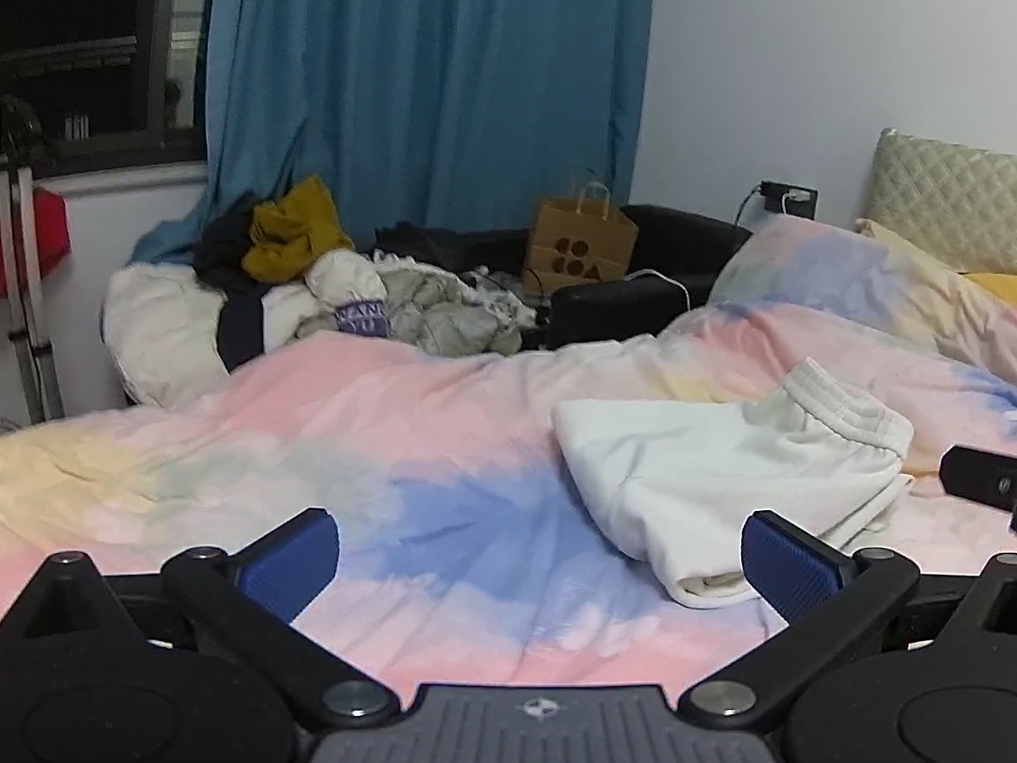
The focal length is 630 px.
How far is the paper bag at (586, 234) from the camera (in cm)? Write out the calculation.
Physical size ≈ 35.2 cm
Opposite edges: (526, 249), (634, 224)
Size in pixels = sqrt((634 - 526)^2 + (249 - 224)^2) = 111 px
Distance = focal length * physical size / size in pixels = 630 * 35.2 / 111 = 199.8 cm
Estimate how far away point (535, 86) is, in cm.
203.8
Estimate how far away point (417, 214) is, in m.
1.985
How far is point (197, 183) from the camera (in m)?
1.600
